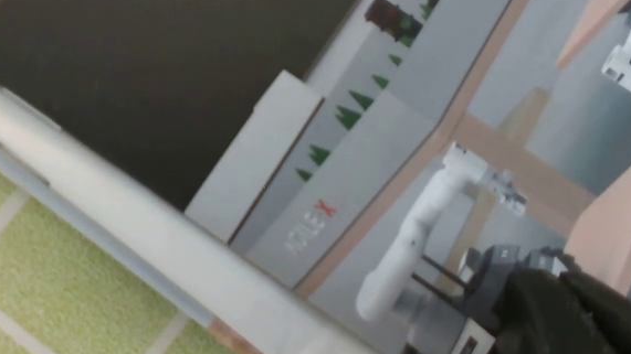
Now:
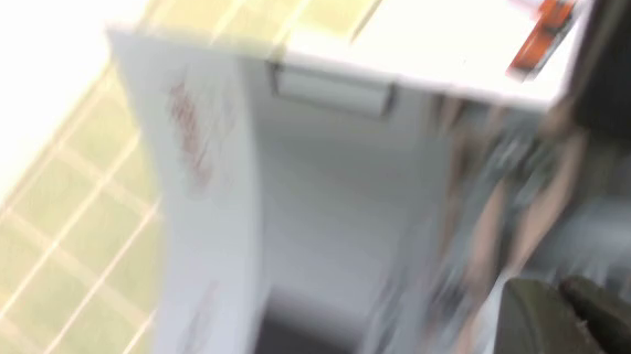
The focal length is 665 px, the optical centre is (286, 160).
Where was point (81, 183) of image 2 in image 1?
out of view
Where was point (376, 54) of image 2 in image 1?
out of view
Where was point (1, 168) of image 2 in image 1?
out of view
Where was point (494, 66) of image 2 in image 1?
out of view
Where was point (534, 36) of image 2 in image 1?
out of view
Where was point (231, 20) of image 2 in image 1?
out of view
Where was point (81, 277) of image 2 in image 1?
out of view
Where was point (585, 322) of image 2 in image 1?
on the gripper
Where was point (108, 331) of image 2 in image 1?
out of view
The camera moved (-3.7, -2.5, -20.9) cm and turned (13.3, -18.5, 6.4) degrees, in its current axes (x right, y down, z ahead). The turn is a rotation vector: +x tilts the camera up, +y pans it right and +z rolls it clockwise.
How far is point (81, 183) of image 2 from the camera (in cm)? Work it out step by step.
In image 1: out of view, so can't triangulate
Estimated depth ~ 43.5 cm
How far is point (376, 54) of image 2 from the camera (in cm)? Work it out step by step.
In image 1: out of view, so can't triangulate
Estimated depth ~ 40.8 cm
